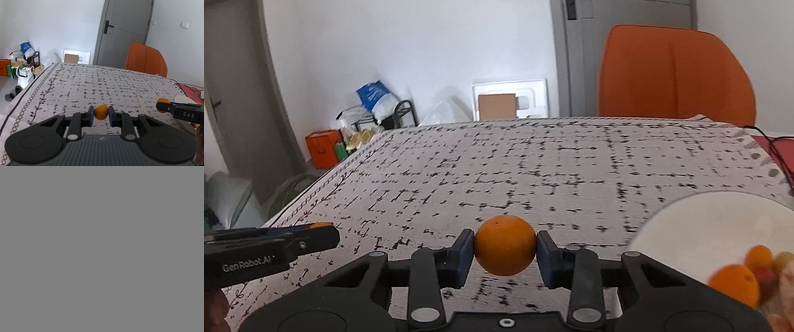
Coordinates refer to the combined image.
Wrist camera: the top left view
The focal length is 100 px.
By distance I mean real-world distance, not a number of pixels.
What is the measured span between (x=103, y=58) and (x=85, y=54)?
32.0 centimetres

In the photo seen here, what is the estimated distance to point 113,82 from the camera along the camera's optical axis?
13.69 inches

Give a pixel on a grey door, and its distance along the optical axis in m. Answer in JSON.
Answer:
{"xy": [123, 29], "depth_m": 1.452}

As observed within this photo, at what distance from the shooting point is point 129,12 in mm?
1296

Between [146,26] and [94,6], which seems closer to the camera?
[94,6]

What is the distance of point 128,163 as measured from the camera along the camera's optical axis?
1.41 inches

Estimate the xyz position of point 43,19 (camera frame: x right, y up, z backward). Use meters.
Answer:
(-0.978, 1.066, -1.168)

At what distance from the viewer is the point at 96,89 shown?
29.0cm

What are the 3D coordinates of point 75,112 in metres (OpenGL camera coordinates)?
(-0.056, -0.061, -0.197)

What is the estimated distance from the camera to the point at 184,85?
55.9cm

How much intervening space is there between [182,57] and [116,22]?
3.675 ft

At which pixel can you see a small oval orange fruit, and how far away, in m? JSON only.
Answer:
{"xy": [101, 111], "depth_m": 0.126}

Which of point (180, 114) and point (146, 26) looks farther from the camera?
point (146, 26)

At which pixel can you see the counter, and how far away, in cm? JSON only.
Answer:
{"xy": [102, 86], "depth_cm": 31.1}

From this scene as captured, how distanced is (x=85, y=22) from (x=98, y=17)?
0.223 metres

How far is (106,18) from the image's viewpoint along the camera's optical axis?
52.21 inches

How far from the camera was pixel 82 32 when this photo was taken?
4.661ft

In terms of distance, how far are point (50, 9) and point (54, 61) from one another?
0.915 m

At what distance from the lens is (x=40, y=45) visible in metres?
1.390
